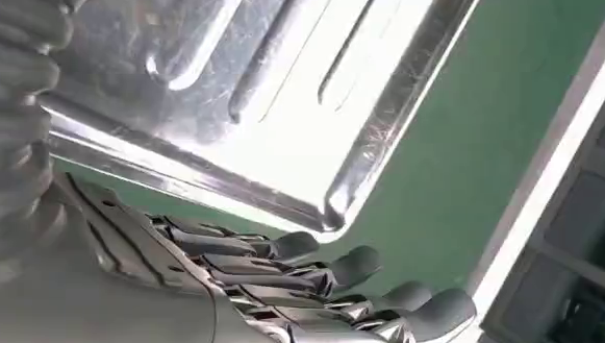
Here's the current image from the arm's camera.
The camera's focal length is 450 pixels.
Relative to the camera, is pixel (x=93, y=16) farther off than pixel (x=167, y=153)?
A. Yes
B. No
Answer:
B. No
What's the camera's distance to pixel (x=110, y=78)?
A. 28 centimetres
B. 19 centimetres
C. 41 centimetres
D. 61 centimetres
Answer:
B. 19 centimetres
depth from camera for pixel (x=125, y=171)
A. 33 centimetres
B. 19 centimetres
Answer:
B. 19 centimetres
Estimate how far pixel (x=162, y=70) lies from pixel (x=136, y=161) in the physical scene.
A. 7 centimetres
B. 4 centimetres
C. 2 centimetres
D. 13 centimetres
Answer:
B. 4 centimetres
